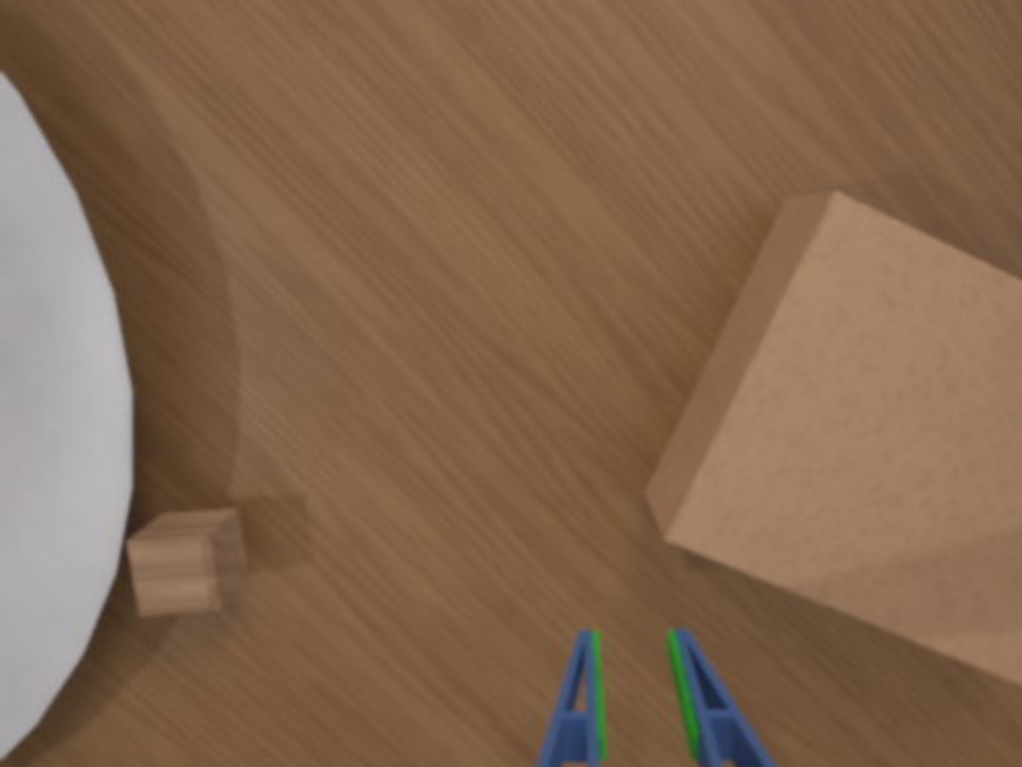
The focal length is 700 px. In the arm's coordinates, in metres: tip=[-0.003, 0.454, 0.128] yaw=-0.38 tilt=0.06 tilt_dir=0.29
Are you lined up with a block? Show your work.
Block: at (188, 561)
Going straight down, the gripper lands at: (618, 577)
Offset right in the picture ≈ -0.099 m
Offset up in the picture ≈ 0.018 m
Picture right, in the arm's axes = (cos(yaw), sin(yaw)) = (cos(-0.38), sin(-0.38)) = (0.929, -0.371)
Picture up, in the arm's axes = (-sin(yaw), cos(yaw)) = (0.371, 0.929)
Move = offset right × picture right + offset up × picture up = -0.099 × (0.929, -0.371) + 0.018 × (0.371, 0.929) = (-0.085, 0.053) m
Goal = tip + move = (-0.003, 0.454) + (-0.085, 0.053) = (-0.088, 0.507) m
Distance to move = √((-0.085)² + 0.053²) = 0.100 m
Lined up (within 0.02 m)? 0.100 ≥ 0.02, so no
